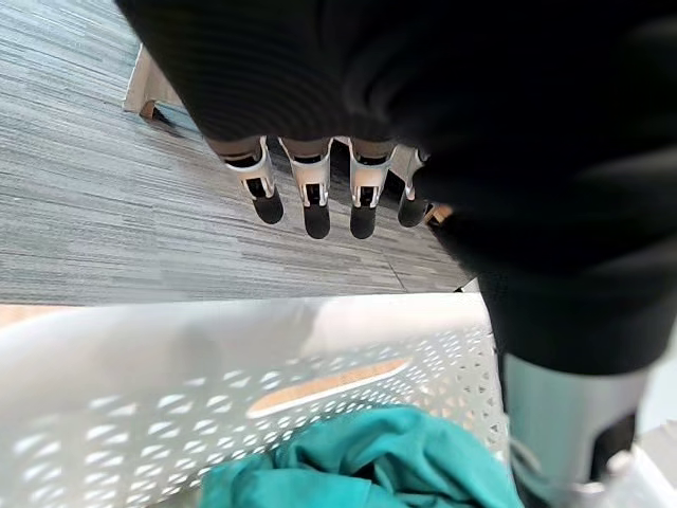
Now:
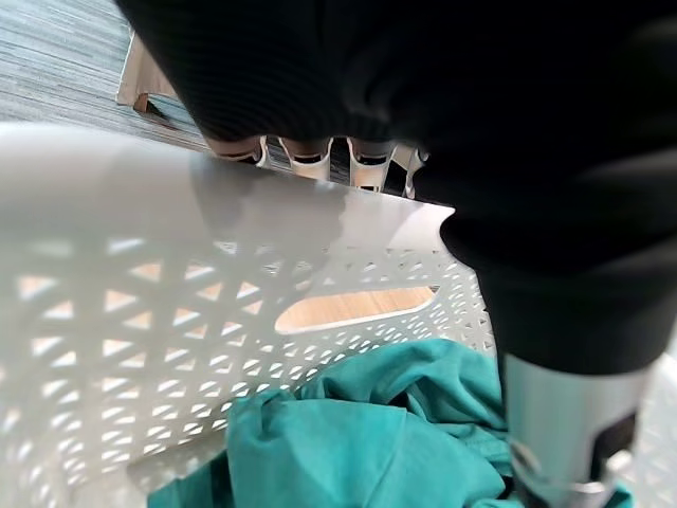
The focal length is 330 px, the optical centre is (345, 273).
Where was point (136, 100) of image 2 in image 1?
[143, 106]
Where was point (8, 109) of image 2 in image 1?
[15, 113]
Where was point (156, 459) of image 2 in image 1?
out of view
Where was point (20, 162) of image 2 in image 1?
out of view
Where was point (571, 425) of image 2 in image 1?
on the gripper
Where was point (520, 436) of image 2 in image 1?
on the gripper
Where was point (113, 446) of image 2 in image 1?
out of view
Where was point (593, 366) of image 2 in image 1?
on the gripper
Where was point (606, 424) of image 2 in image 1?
on the gripper
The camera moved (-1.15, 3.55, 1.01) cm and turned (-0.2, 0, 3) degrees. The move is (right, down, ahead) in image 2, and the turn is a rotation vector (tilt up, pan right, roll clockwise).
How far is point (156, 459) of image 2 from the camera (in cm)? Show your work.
Match in image 1: out of view, so can't triangulate
Estimated depth ≈ 15.6 cm
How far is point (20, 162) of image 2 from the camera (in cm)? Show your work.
Match in image 1: out of view, so can't triangulate
Estimated depth ≈ 5.7 cm
